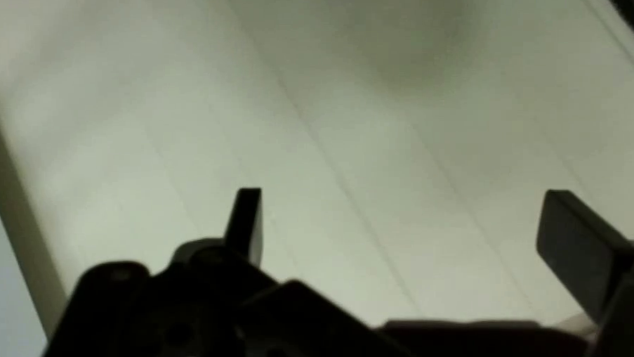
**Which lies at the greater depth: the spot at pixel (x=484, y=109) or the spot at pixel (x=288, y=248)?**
the spot at pixel (x=288, y=248)

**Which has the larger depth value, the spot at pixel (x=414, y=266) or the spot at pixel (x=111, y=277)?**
the spot at pixel (x=414, y=266)

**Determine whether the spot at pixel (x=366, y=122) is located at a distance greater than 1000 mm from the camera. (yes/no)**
no

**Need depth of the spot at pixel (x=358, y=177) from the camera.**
around 463 mm

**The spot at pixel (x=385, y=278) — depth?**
around 455 mm

